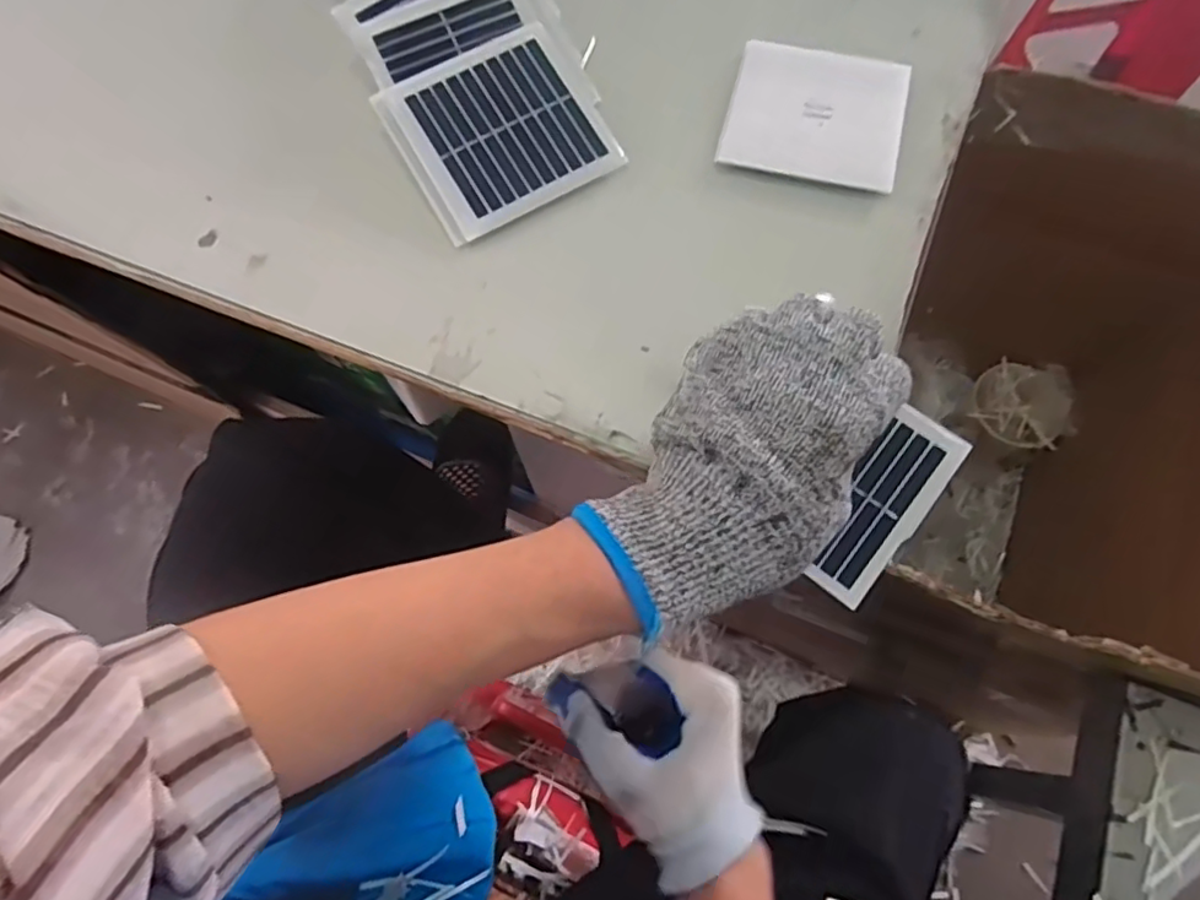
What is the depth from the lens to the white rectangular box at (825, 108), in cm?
37.0
